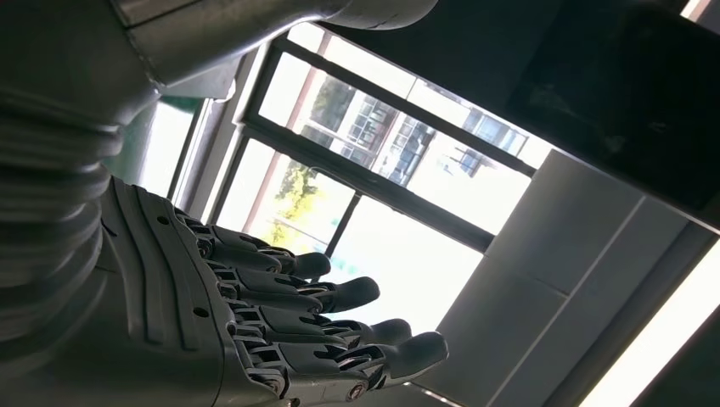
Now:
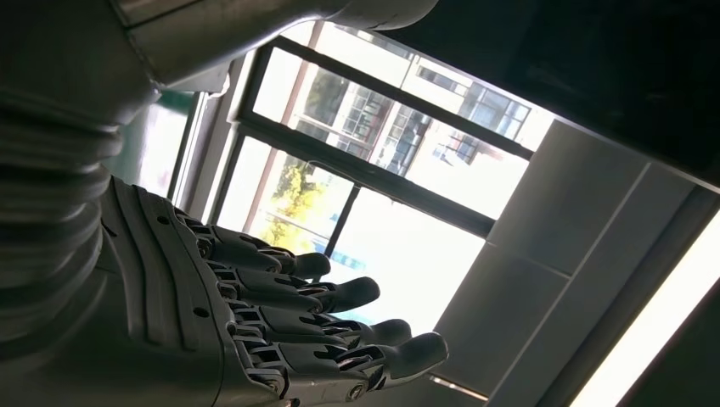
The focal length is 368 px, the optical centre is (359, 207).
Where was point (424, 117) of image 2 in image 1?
[429, 128]
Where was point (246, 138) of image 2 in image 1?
[250, 140]
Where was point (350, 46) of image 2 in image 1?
[358, 56]
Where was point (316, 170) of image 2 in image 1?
[318, 174]
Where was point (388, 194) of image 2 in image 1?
[388, 204]
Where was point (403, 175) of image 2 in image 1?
[405, 184]
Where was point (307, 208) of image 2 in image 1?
[308, 211]
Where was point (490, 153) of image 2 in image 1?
[493, 166]
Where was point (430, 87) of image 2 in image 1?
[436, 99]
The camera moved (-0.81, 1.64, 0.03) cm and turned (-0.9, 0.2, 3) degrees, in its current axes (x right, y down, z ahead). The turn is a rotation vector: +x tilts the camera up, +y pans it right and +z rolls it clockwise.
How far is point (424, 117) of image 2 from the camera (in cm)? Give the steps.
In image 1: (429, 128)
Lens distortion: small
Without the rotation = (429, 128) rotated by (0.9, -0.2, -3) degrees = (424, 118)
Disparity in y = 118 - 117 = 1 px, too small to triangulate
Estimated depth ≈ 282.8 cm
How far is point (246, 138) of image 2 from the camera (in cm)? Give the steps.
In image 1: (250, 140)
Lens distortion: small
Without the rotation = (250, 140) rotated by (0.9, -0.2, -3) degrees = (245, 140)
Disparity in y = 140 - 138 = 2 px, too small to triangulate
Estimated depth ≈ 293.4 cm
